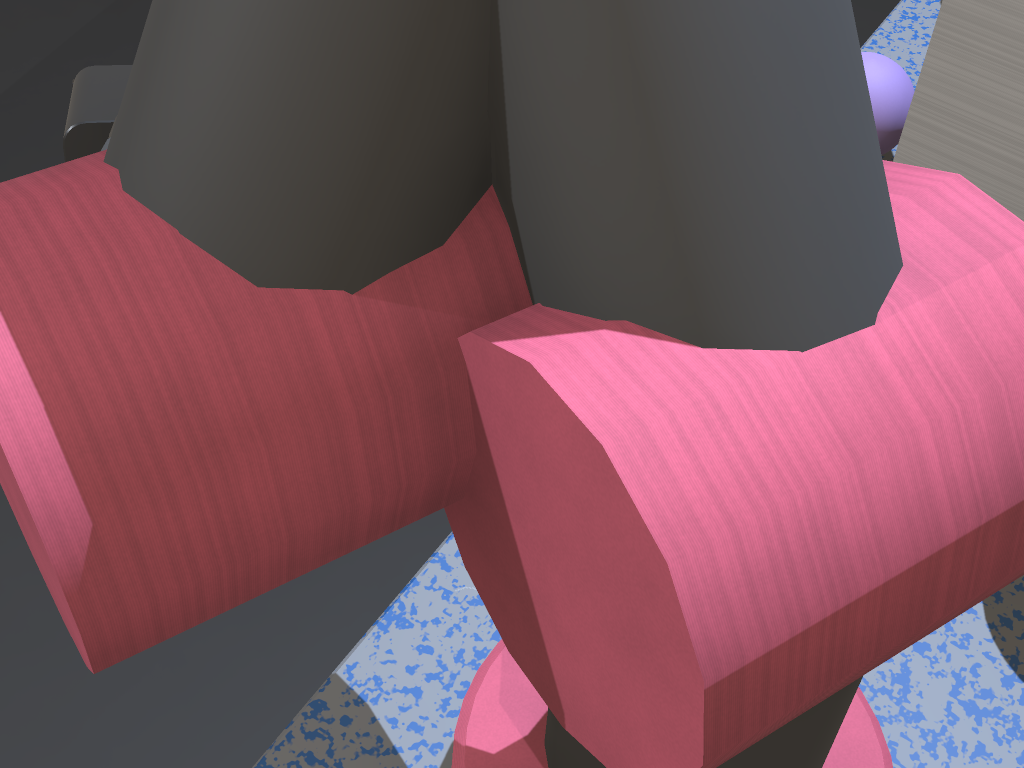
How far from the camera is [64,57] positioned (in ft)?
6.567

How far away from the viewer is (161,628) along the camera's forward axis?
268 mm

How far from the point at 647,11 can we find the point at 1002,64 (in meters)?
0.383

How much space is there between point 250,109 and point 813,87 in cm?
10.5

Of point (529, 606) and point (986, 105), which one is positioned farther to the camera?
point (986, 105)

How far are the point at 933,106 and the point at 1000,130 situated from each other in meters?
0.032

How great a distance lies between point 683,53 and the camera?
0.230 m

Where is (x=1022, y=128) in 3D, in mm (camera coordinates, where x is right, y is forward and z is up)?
(224, 565, 112)

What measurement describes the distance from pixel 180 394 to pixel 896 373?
138 mm

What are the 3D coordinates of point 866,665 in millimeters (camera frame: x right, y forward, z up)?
(73, 266, -58)

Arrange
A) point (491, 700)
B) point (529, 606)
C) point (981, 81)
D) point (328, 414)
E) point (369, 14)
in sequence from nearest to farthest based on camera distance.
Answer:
1. point (369, 14)
2. point (328, 414)
3. point (529, 606)
4. point (491, 700)
5. point (981, 81)

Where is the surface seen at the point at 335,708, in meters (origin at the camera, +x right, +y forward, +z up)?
(-0.061, 0.446, -0.112)

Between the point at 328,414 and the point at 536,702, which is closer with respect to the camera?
the point at 328,414

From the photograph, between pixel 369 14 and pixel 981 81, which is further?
pixel 981 81

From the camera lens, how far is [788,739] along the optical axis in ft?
1.037

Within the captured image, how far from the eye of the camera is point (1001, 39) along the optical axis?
1.799 feet

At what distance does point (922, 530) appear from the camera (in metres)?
0.251

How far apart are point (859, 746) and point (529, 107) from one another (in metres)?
0.254

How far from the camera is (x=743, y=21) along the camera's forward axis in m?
0.230

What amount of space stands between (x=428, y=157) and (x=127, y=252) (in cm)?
6.1

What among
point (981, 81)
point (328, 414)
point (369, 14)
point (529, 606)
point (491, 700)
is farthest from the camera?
point (981, 81)

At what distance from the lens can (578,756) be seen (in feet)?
1.169

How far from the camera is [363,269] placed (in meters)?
0.256
